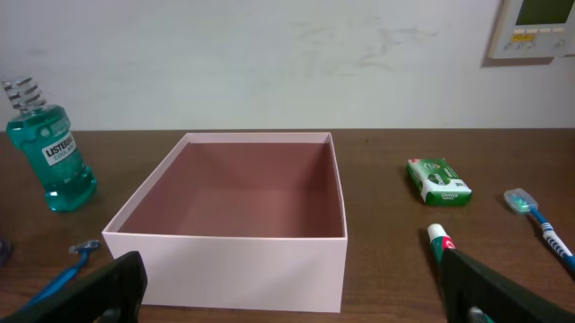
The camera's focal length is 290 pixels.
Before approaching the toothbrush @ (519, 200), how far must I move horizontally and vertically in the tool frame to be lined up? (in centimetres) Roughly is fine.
30 centimetres to the right, 13 centimetres down.
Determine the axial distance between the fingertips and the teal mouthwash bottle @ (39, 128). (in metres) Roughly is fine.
0.27 metres.
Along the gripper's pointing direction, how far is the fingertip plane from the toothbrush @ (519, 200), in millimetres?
246 millimetres.
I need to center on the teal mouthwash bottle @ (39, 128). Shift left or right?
Left.
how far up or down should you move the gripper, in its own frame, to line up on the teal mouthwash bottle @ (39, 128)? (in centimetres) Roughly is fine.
4 centimetres down.
